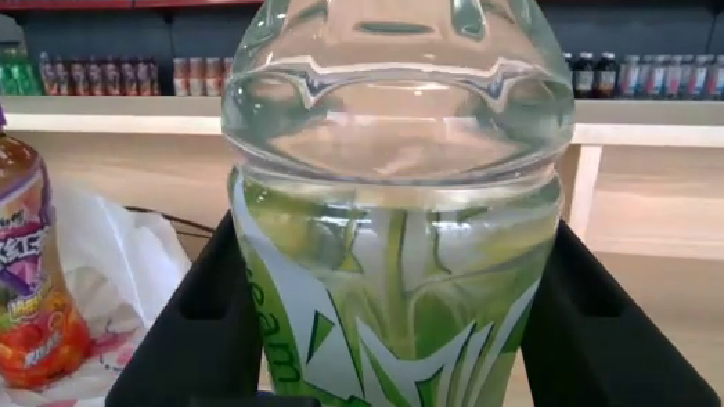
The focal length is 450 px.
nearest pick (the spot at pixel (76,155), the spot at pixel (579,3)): the spot at pixel (76,155)
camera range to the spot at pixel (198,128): 46.6 cm
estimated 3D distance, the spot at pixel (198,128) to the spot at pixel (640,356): 46.0 cm
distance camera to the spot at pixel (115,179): 62.5 cm
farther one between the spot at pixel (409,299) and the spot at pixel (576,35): the spot at pixel (576,35)
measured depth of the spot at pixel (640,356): 7.1 cm
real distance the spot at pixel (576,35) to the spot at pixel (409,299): 205.0 cm
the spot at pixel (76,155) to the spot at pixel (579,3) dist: 183.0 cm
